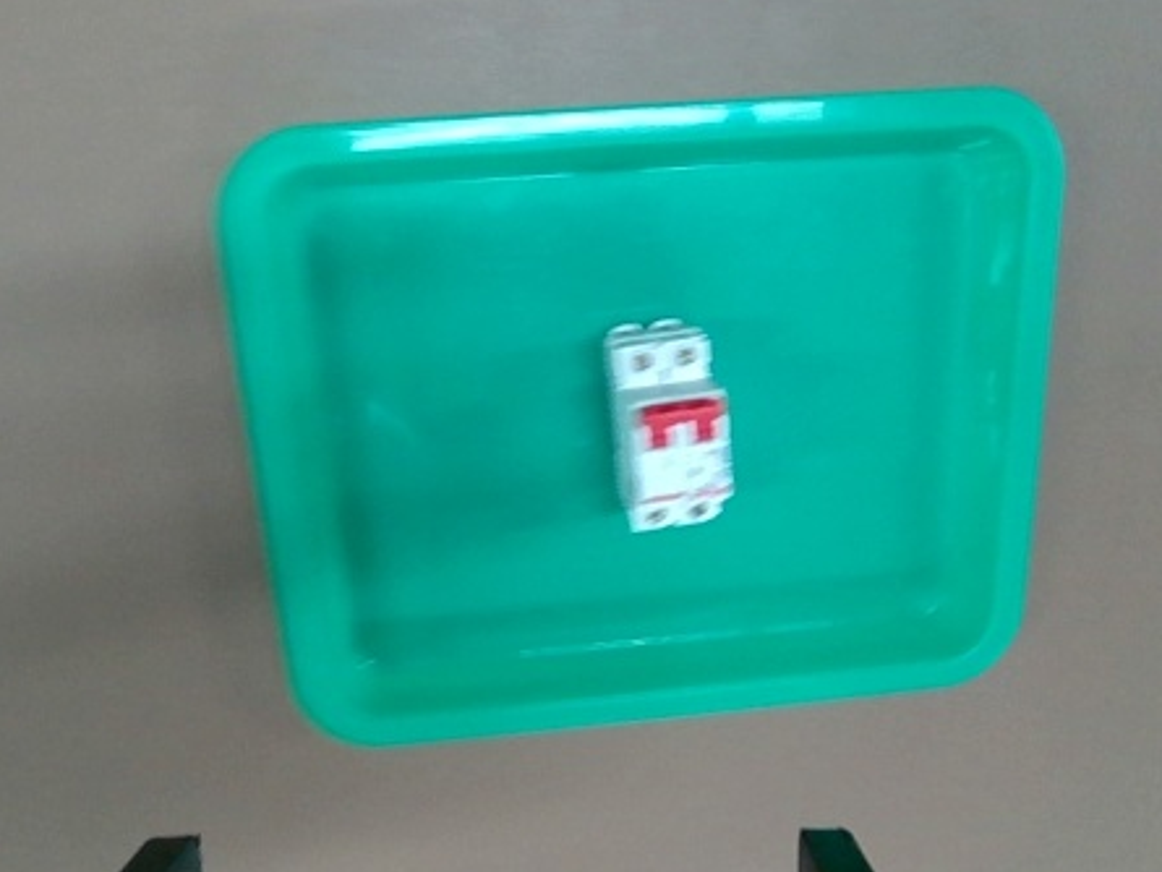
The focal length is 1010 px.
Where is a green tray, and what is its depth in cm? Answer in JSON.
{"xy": [432, 275], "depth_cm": 41.6}
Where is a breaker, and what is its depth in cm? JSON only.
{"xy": [669, 405], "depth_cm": 37.3}
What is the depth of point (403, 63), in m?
0.39
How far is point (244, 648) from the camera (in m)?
0.46
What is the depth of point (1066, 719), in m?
0.52
